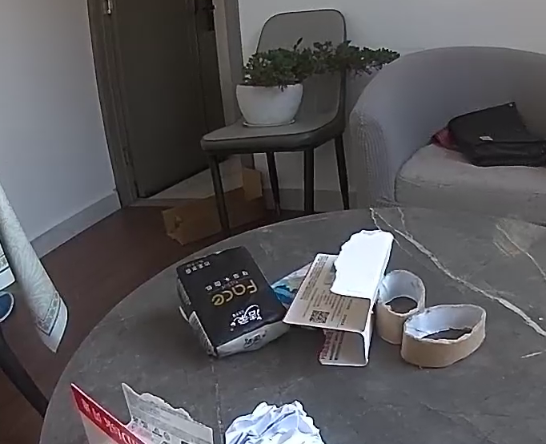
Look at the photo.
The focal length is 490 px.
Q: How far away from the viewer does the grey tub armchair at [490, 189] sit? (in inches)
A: 42.2
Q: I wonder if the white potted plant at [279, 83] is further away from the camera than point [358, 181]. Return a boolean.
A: True
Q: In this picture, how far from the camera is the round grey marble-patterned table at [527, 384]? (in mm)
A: 241
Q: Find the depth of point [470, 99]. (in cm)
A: 145.8
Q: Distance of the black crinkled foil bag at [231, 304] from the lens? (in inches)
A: 12.3
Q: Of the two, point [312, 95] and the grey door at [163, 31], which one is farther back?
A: grey door at [163, 31]
